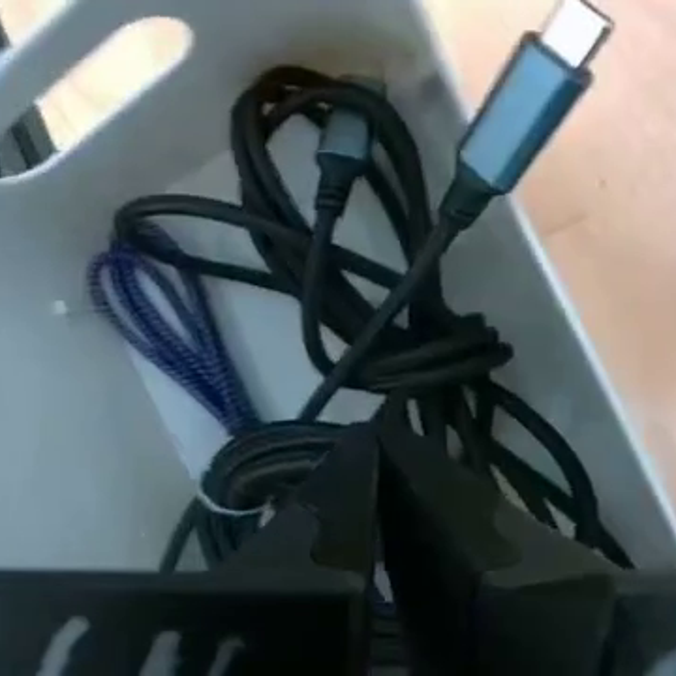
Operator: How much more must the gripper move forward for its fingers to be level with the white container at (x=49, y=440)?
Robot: 47 mm
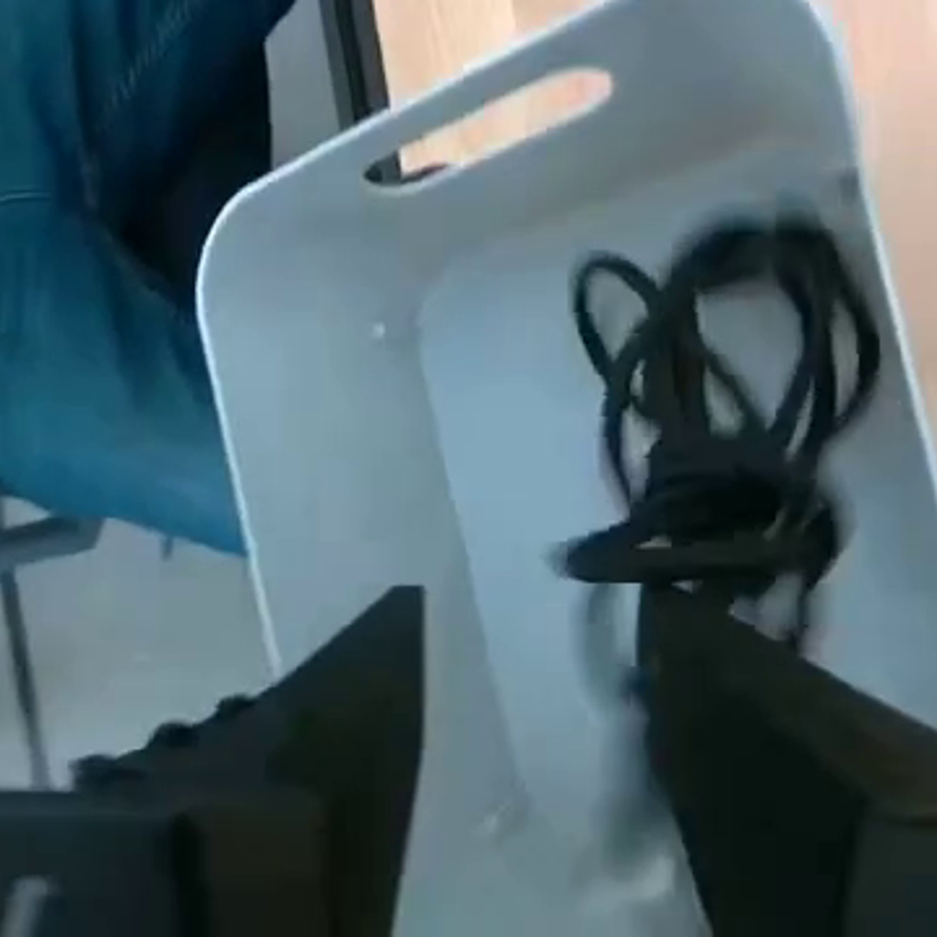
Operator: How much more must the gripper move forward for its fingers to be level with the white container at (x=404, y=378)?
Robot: 137 mm
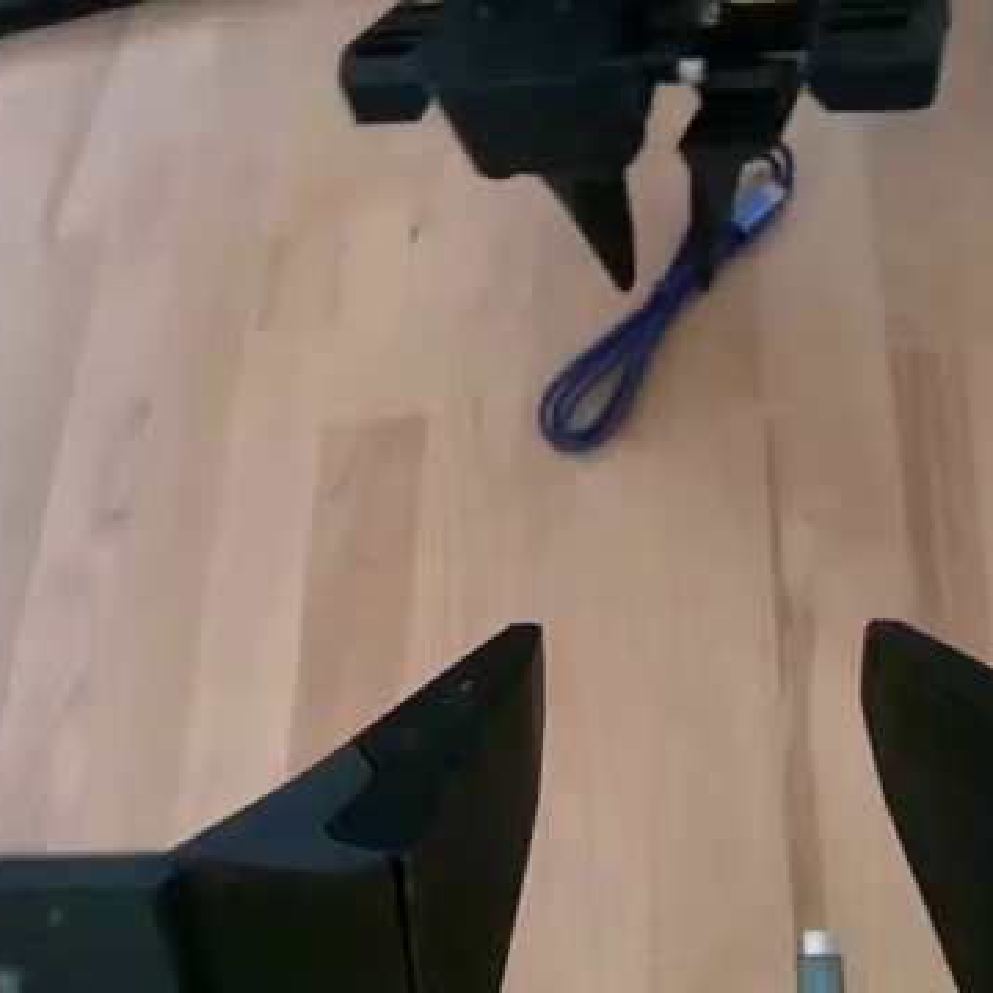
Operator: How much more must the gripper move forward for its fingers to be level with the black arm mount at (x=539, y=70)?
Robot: 126 mm
